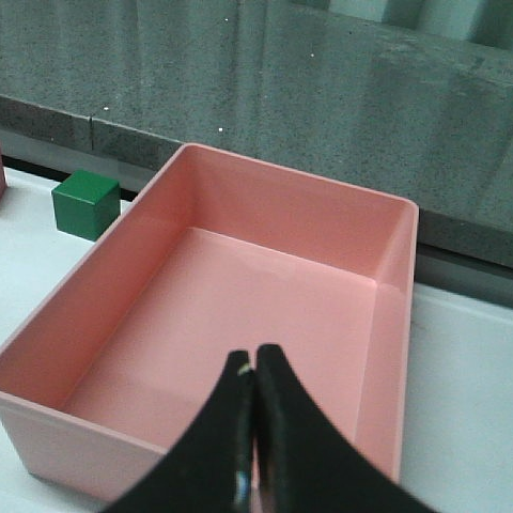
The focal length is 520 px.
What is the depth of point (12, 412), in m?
0.296
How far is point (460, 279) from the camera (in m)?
0.557
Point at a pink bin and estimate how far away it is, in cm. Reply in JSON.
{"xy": [399, 321], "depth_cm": 39.9}
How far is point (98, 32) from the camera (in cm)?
75.6
